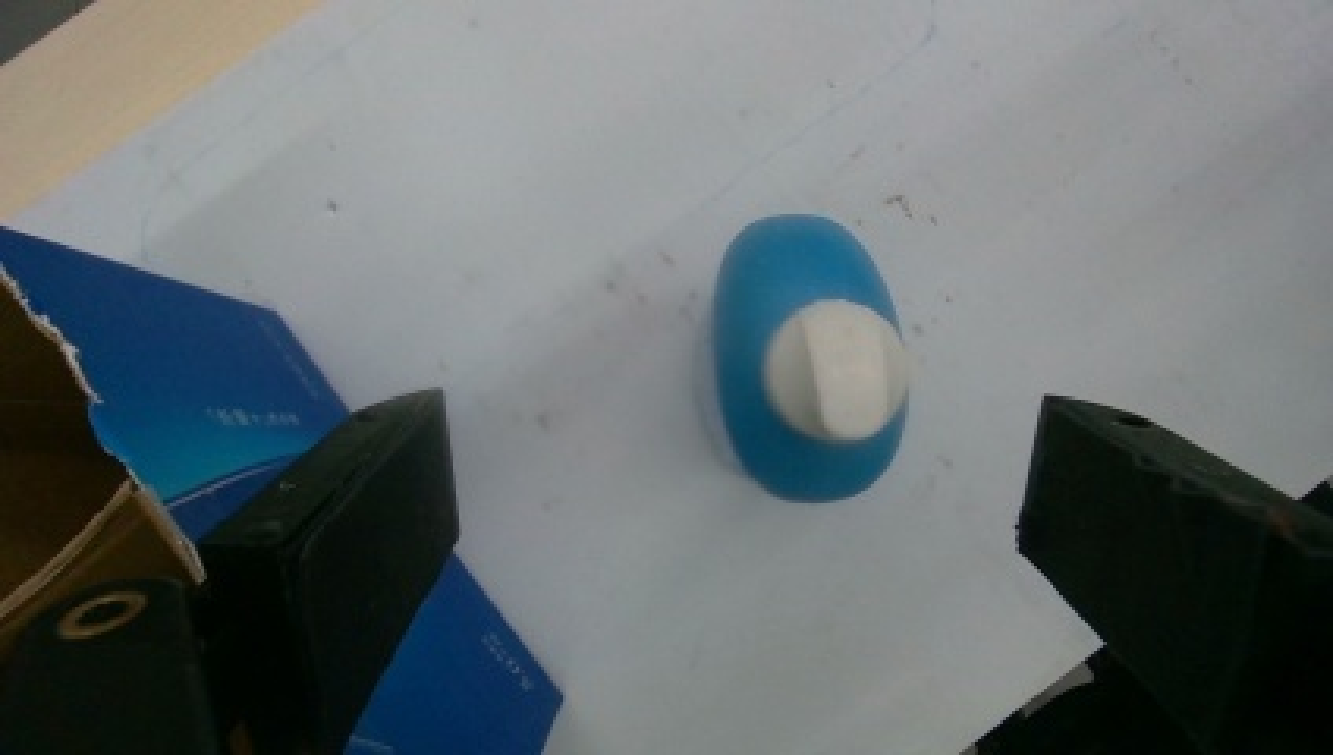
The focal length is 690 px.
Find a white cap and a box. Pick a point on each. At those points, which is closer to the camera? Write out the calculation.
White cap: at (834, 363), depth ≈ 14.9 cm
Box: at (168, 397), depth ≈ 21.7 cm
Compare the depths: 14.9 < 21.7
Answer: white cap
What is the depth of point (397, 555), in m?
0.08
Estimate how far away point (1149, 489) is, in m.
0.07
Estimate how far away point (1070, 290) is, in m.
0.35
